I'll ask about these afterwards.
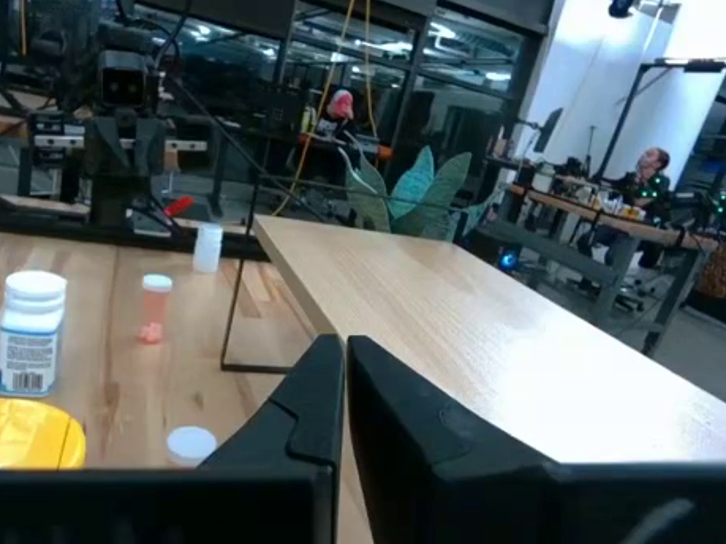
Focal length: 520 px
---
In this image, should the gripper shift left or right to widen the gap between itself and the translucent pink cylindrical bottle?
right
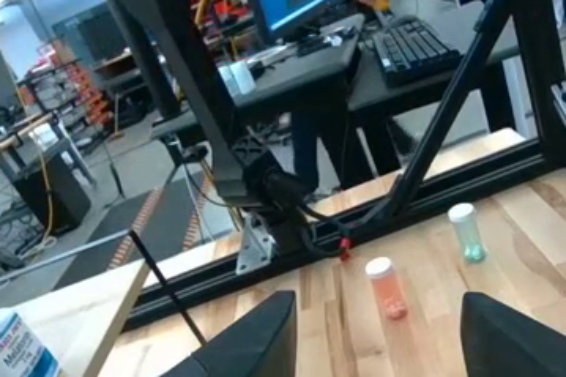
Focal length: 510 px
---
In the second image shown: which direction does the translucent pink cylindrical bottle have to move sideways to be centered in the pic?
left
